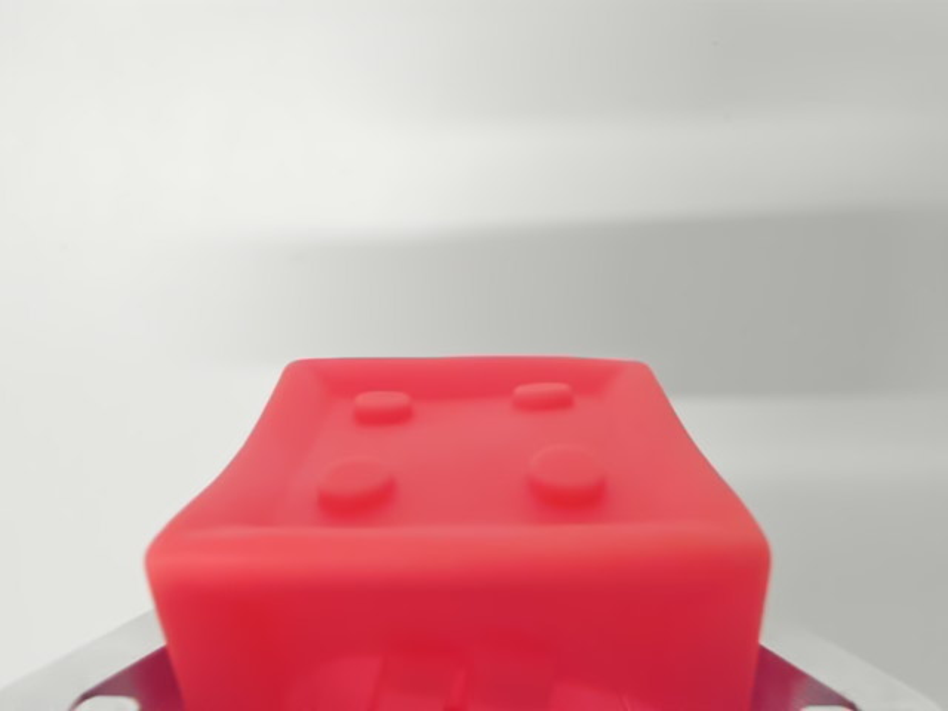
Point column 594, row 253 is 0.000 m above the work surface.
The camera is 0.228 m above the work surface.
